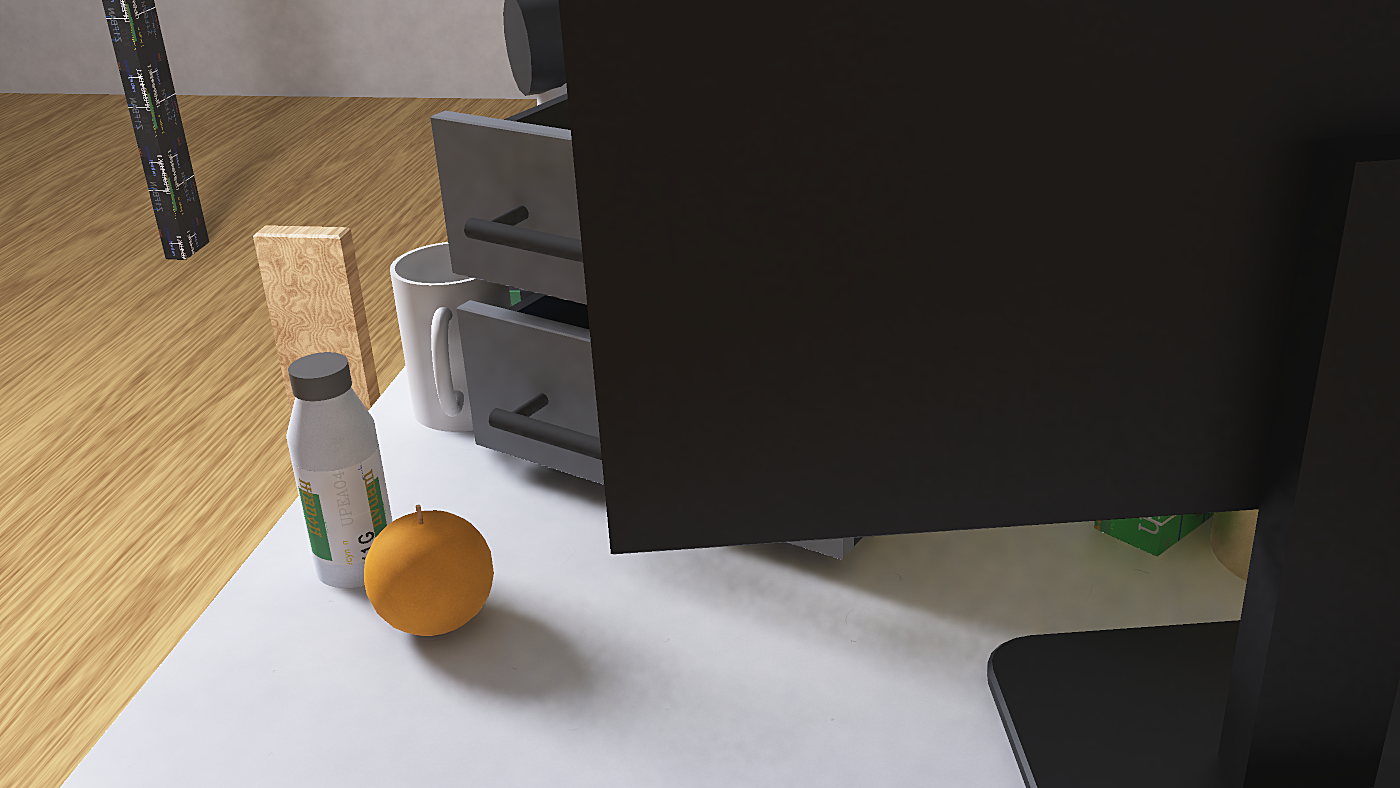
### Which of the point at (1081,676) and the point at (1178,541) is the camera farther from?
The point at (1178,541)

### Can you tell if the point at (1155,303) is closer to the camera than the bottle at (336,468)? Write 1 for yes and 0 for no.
1

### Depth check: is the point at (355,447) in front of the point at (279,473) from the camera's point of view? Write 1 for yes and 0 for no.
1

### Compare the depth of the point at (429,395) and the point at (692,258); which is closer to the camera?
The point at (692,258)

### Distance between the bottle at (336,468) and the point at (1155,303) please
Around 0.418 m

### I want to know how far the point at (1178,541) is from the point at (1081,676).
Around 0.145 m

